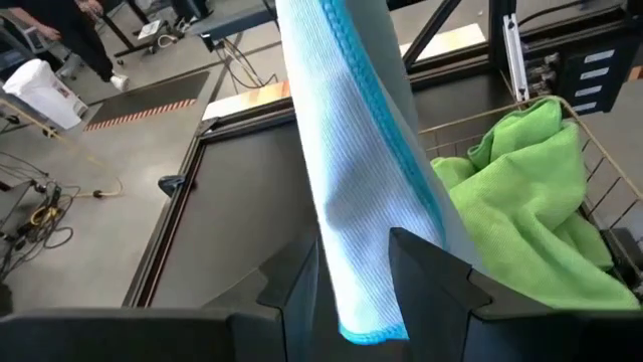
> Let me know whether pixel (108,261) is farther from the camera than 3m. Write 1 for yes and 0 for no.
0
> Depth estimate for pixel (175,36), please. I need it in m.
4.08m.
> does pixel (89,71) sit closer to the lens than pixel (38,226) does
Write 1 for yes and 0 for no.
0
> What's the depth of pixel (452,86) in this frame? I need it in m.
0.67m.
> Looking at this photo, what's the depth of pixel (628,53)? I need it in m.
0.61m.
